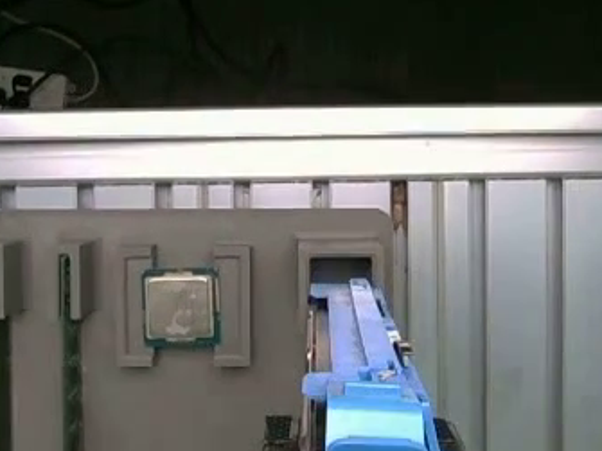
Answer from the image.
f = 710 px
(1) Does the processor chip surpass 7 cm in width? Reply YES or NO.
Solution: NO
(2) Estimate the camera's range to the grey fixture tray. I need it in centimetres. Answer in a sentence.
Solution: In camera coordinates, the grey fixture tray has a depth of 35.5 cm.
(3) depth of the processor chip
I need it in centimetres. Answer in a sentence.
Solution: The camera is separated from the processor chip by 34.2 cm.
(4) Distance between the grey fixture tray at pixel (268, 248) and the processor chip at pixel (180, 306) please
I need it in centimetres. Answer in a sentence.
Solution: In the real scene, the grey fixture tray and the processor chip are separated by 5.1 cm, point to point.
